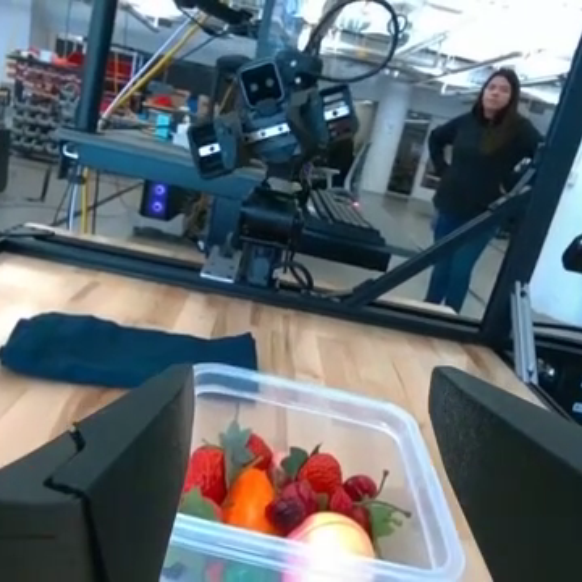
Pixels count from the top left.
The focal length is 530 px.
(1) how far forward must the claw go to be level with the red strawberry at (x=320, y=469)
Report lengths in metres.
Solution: The axial distance from the jaws to the red strawberry at (x=320, y=469) is 0.183 metres.
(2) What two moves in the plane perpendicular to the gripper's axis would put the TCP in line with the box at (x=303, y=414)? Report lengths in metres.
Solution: In the tool frame, pointing the fingers straight at the box at (x=303, y=414) calls for a shift of 0.017 metres to the right and 0.167 metres down.
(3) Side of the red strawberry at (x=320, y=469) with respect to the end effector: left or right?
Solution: In this image, the red strawberry at (x=320, y=469) sits on the gripper's right.
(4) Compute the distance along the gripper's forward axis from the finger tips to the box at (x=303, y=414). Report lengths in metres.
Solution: Counting only the direction the gripper points, the box at (x=303, y=414) is ahead of the jaw tips by 0.250 metres.
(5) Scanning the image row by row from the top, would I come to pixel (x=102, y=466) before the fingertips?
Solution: No.
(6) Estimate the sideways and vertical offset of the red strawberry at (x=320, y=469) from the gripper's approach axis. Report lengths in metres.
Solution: The sideways and vertical offset from the gripper's axis to the red strawberry at (x=320, y=469) is 0.024 metres to the right and 0.165 metres down.
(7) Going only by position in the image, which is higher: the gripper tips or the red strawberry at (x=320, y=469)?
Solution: The gripper tips are higher in the image.
